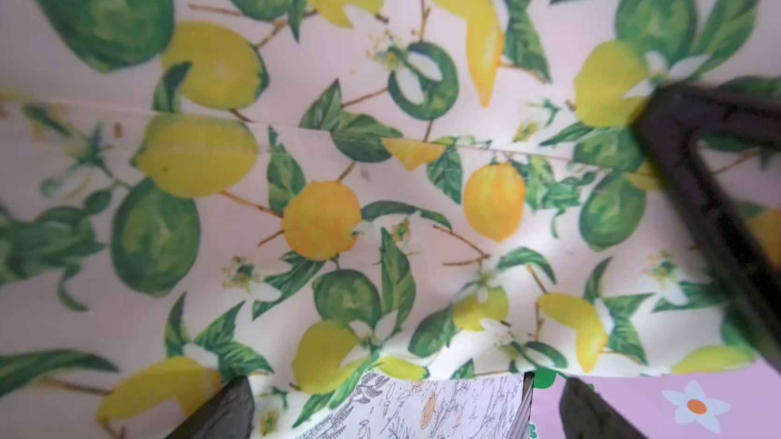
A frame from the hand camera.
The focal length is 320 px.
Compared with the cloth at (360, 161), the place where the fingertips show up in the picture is lower.
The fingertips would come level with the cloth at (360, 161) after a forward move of 2.8 cm.
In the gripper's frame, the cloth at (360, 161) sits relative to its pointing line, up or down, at 5.7 cm up.
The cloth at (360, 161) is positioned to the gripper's left.
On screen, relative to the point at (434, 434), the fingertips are higher.
